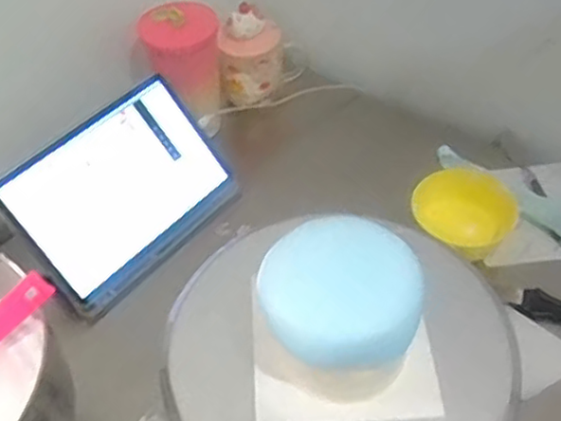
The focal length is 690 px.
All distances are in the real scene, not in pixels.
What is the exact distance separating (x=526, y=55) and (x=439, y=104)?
188 mm

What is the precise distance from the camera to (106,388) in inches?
30.51

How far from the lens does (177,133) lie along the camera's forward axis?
0.835m

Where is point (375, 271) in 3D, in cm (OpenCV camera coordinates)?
(7.1, 4.5, 50.9)

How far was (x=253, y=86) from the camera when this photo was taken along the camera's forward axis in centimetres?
94.2

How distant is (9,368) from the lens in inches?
23.52

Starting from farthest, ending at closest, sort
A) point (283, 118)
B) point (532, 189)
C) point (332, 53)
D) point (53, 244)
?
point (332, 53)
point (283, 118)
point (532, 189)
point (53, 244)

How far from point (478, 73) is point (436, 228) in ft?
0.809

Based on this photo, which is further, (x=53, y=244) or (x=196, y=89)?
(x=196, y=89)

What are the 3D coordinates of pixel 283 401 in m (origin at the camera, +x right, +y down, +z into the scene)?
(0.003, 0.151, 0.543)

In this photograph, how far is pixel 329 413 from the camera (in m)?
0.534

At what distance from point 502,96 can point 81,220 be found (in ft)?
1.797

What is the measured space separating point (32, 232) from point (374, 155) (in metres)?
0.451

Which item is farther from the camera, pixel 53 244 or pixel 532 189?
pixel 532 189

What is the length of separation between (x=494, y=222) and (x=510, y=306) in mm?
113

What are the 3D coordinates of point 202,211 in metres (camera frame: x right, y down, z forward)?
(-0.098, 0.002, 0.858)

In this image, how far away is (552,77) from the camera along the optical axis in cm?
82.4

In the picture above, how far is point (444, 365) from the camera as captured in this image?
22.81 inches

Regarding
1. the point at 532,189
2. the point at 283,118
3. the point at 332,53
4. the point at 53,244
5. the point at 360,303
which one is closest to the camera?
the point at 360,303

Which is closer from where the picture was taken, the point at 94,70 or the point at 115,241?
the point at 115,241

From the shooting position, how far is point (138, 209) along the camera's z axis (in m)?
0.808

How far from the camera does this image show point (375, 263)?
0.511 meters

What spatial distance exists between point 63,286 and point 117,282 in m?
0.062
